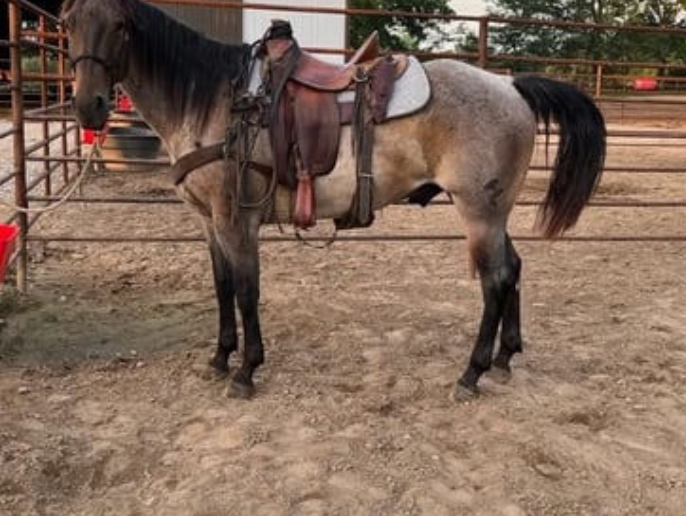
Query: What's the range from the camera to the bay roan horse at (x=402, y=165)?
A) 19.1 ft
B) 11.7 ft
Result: B) 11.7 ft
